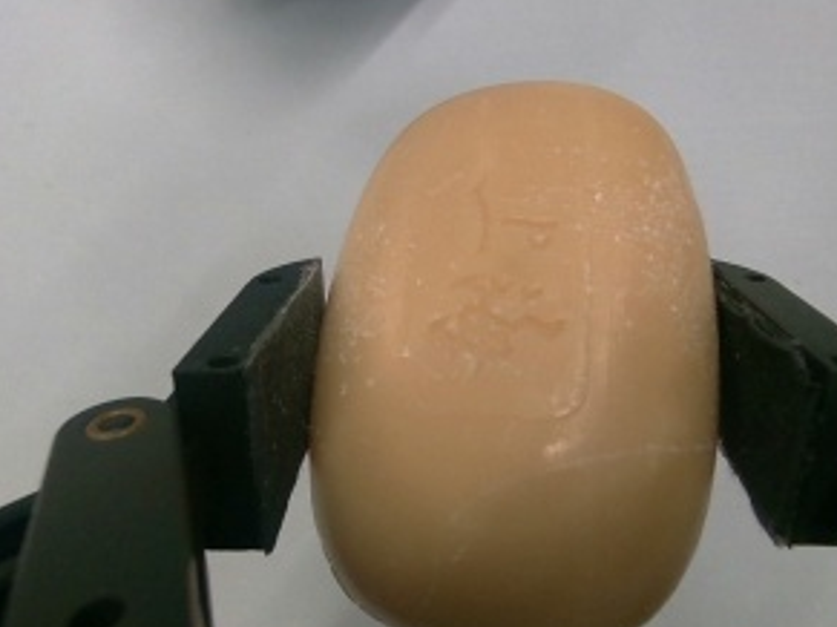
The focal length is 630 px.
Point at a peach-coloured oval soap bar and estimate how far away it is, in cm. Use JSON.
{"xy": [513, 392], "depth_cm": 7.7}
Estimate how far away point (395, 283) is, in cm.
8.6
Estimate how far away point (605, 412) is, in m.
0.076
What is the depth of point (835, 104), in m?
0.197
